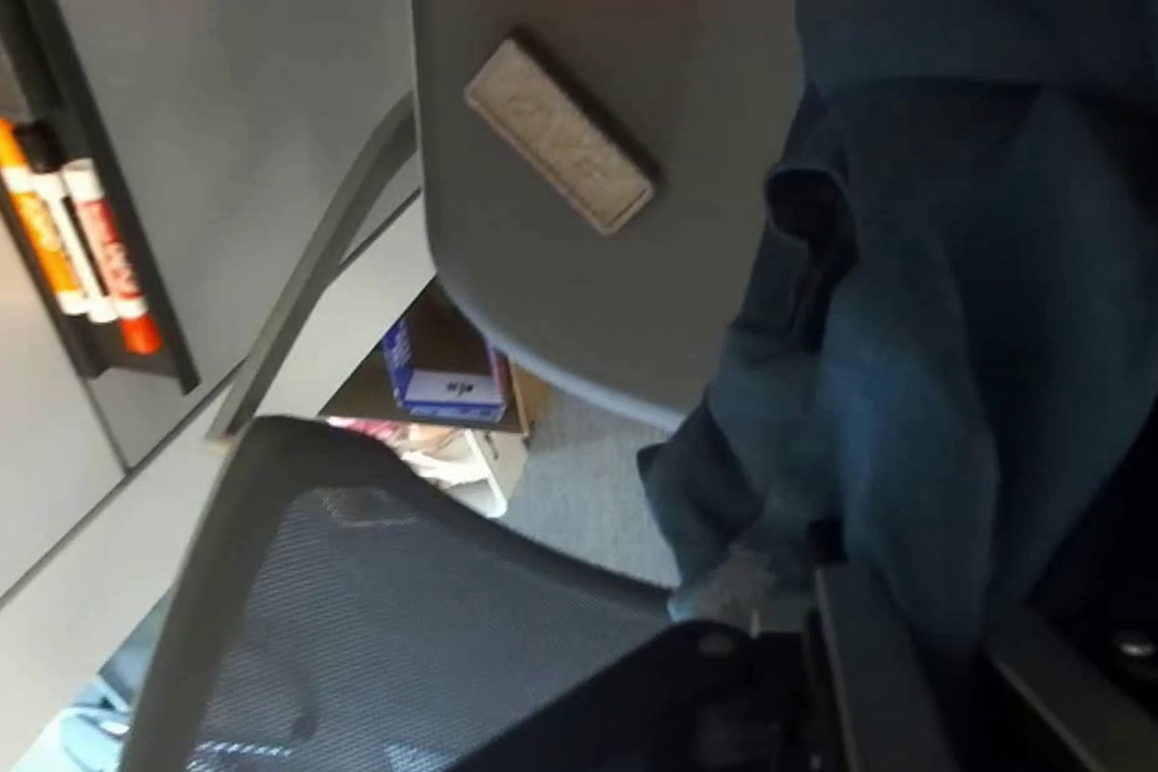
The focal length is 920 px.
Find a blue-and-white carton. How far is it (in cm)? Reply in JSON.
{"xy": [445, 377], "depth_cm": 150.2}
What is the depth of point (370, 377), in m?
1.562
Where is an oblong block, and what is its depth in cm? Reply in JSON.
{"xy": [560, 138], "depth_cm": 58.2}
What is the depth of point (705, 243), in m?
0.642
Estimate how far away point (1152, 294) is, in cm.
14.3
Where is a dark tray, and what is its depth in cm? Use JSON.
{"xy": [129, 223], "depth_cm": 52.5}
